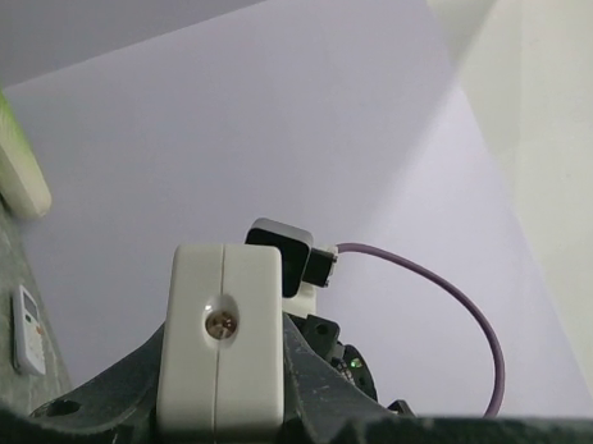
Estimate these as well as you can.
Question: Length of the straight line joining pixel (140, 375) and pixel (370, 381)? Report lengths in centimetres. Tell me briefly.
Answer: A straight line from pixel (140, 375) to pixel (370, 381) would be 30.0 centimetres long.

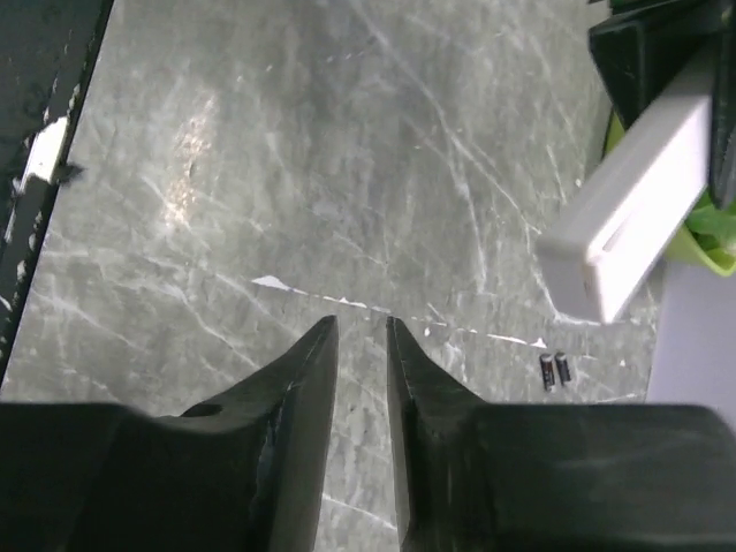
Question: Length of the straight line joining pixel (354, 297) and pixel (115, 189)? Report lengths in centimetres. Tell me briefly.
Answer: A straight line from pixel (354, 297) to pixel (115, 189) would be 15.8 centimetres long.

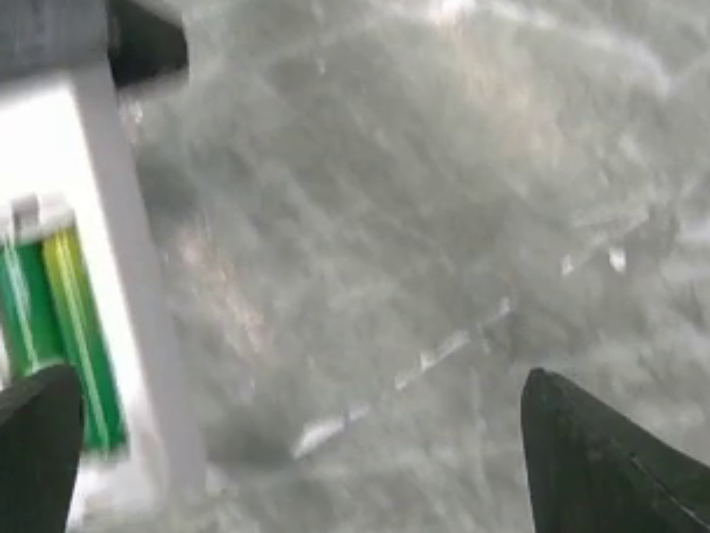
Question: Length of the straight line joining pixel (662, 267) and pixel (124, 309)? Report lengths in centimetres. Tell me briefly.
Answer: A straight line from pixel (662, 267) to pixel (124, 309) would be 25.0 centimetres long.

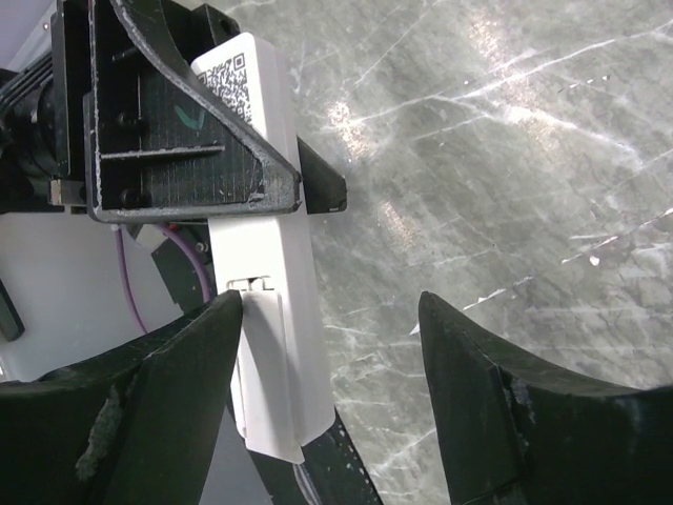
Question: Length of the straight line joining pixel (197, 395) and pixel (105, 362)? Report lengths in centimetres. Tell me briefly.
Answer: A straight line from pixel (197, 395) to pixel (105, 362) would be 2.7 centimetres long.

